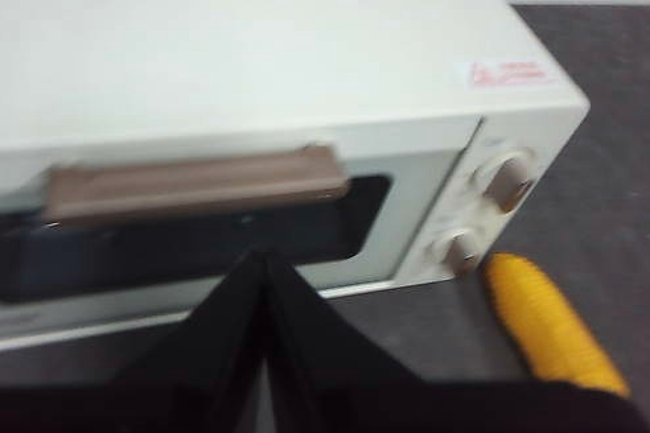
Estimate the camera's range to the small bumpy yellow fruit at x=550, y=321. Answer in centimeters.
Its depth is about 42.7 cm.
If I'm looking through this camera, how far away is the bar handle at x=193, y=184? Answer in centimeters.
The depth is 26.4 cm.
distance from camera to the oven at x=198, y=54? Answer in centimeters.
Maybe 31.0 cm.
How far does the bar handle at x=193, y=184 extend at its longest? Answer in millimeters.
That's around 134 mm.
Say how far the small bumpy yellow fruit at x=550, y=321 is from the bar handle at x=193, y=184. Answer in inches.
Around 12.0 in, point to point.
